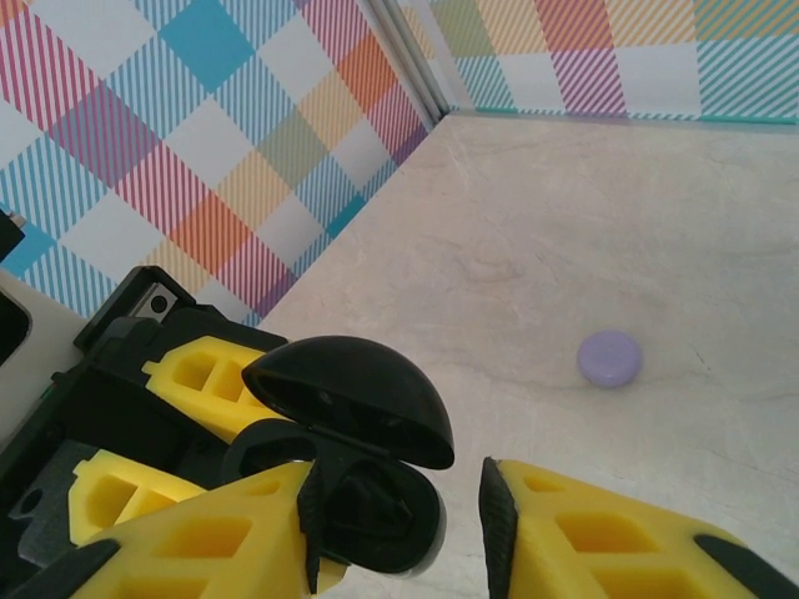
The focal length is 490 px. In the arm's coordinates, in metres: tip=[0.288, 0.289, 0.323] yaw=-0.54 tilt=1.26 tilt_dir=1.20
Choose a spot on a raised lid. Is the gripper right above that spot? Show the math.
Raised lid: at (352, 394)
Spot straight below the gripper: (406, 489)
Error right in the image ≈ -0.003 m
Error up in the image ≈ 0.012 m
Image right, in the arm's axes = (cos(yaw), sin(yaw)) = (cos(-0.54), sin(-0.54)) = (0.858, -0.514)
Image up, in the arm's axes = (-sin(yaw), cos(yaw)) = (0.514, 0.858)
Move = error right × image right + error up × image up = -0.003 × (0.858, -0.514) + 0.012 × (0.514, 0.858) = (0.004, 0.012) m
Target = tip + move = (0.288, 0.289) + (0.004, 0.012) = (0.292, 0.301) m
Distance to move = √(0.004² + 0.012²) = 0.013 m
Lined up (within 0.02 m)? 0.013 < 0.02, so yes
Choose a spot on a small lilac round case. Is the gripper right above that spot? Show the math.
Small lilac round case: at (609, 358)
Spot straight below the gripper: (406, 489)
Error right in the image ≈ 0.048 m
Error up in the image ≈ 0.205 m
Image right, in the arm's axes = (cos(yaw), sin(yaw)) = (cos(-0.54), sin(-0.54)) = (0.858, -0.514)
Image up, in the arm's axes = (-sin(yaw), cos(yaw)) = (0.514, 0.858)
Move = error right × image right + error up × image up = 0.048 × (0.858, -0.514) + 0.205 × (0.514, 0.858) = (0.147, 0.151) m
Target = tip + move = (0.288, 0.289) + (0.147, 0.151) = (0.435, 0.440) m
Distance to move = √(0.147² + 0.151²) = 0.211 m
Lined up (within 0.02 m)? 0.211 ≥ 0.02, so no
